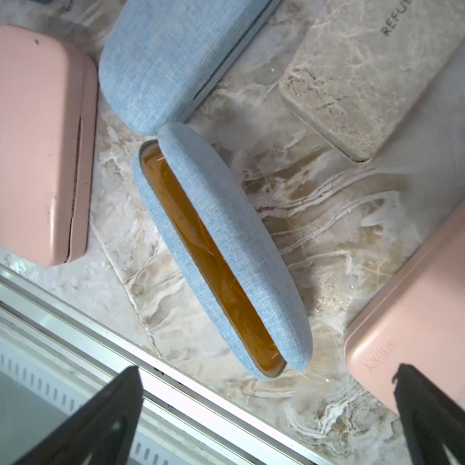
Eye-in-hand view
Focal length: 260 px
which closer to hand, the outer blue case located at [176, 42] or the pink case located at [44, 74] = The outer blue case.
